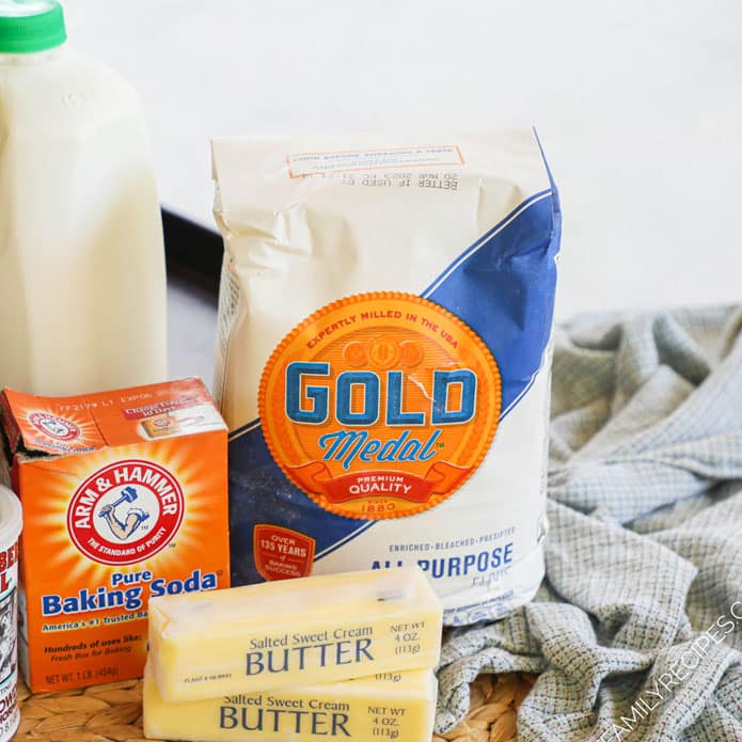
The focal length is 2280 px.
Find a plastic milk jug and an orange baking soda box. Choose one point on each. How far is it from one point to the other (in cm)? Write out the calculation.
Plastic milk jug: pixel (30, 230), depth ≈ 95.9 cm
Orange baking soda box: pixel (111, 521), depth ≈ 93.2 cm
Offset across the image ≈ 12.6 cm
Depth offset = 95.9 − 93.2 = 2.7 cm
Straight-line distance = √(offset across the image² + depth offset²) = √(12.6² + 2.7²) = 12.9 cm
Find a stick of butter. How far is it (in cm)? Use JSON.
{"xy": [293, 633], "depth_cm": 90.8}
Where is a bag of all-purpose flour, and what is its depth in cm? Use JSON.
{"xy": [389, 360], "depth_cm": 94.6}
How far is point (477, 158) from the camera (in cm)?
94.9
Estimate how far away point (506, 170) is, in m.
0.941
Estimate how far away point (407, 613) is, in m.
0.909
